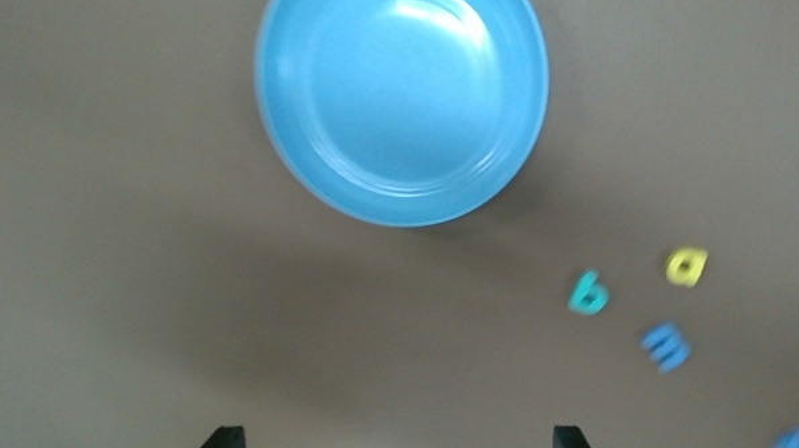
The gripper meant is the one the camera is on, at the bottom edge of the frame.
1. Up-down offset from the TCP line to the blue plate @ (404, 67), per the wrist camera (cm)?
Just 16.5cm up.
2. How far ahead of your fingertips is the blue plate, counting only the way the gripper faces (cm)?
21.6cm from the fingertips.
